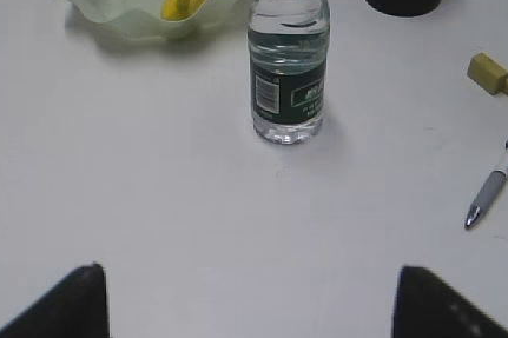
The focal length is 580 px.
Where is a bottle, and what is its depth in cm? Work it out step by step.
Position in the image: (290, 37)
Edge pixels: (248, 31), (329, 31)
Span in pixels = 329 - 248 = 81 px
True span ~ 5.6 cm
Distance = focal length * true span / span in pixels = 580 * 5.6 / 81 = 40.1 cm
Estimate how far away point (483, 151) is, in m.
0.451
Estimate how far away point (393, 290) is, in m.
0.377
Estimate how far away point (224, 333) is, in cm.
36.4
